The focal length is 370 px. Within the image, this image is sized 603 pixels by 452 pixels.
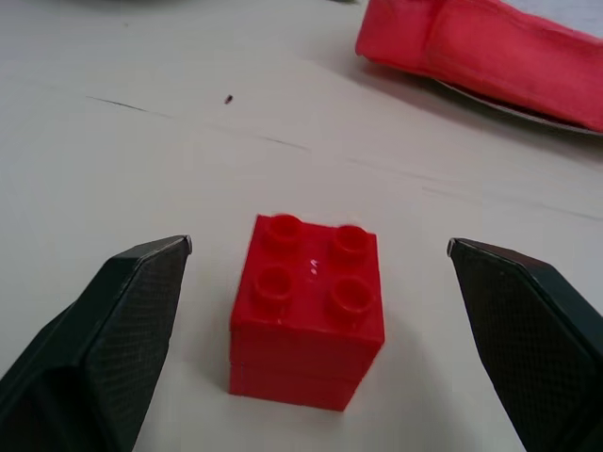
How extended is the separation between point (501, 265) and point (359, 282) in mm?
30

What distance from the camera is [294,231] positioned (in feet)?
0.320

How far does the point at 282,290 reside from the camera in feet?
0.271

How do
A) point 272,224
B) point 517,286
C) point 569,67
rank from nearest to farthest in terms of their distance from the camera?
1. point 517,286
2. point 272,224
3. point 569,67

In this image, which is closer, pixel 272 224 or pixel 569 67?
pixel 272 224

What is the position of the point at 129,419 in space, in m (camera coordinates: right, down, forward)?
(-0.030, 0.035, 0.065)

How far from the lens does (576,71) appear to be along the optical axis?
231mm

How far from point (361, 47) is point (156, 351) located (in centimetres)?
24.8

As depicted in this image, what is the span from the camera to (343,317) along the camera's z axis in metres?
0.081

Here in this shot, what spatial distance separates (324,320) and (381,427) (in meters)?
0.040

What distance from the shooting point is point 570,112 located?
237 millimetres

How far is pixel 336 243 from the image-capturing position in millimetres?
95

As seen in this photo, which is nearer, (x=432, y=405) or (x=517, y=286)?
(x=517, y=286)

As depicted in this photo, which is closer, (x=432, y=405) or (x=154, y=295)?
(x=154, y=295)

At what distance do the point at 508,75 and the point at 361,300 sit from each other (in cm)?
22.5

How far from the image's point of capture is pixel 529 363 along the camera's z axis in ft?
0.218

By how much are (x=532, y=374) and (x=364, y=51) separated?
0.800 ft

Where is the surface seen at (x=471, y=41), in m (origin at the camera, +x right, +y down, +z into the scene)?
(0.111, -0.116, 0.234)

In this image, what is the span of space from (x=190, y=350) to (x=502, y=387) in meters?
0.079

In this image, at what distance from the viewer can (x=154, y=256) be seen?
0.075 meters

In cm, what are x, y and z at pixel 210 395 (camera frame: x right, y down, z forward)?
(-2.3, 4.7, 10.0)

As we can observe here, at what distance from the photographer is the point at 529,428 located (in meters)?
0.066

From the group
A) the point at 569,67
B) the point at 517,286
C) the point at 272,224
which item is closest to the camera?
the point at 517,286
